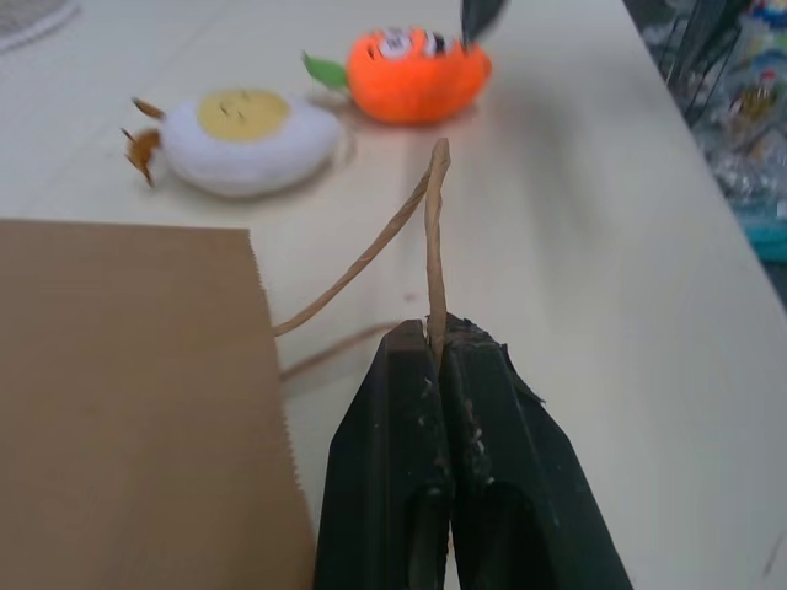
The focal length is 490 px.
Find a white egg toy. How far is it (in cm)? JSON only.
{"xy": [239, 141], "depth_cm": 24.2}
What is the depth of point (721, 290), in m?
0.220
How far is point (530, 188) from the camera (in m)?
0.268
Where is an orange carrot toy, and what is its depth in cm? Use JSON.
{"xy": [408, 76], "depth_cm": 28.4}
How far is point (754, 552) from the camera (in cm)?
14.8
